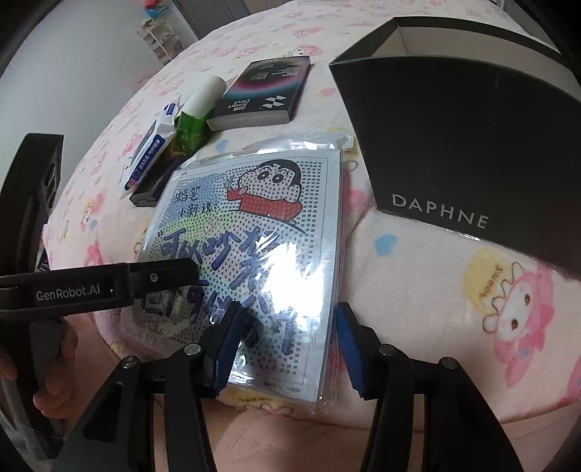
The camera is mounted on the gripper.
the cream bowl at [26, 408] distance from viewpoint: no cream bowl visible
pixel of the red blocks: not in this picture
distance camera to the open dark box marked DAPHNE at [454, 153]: 81 millimeters
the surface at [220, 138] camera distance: 233 millimeters
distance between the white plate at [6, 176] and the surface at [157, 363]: white plate not found
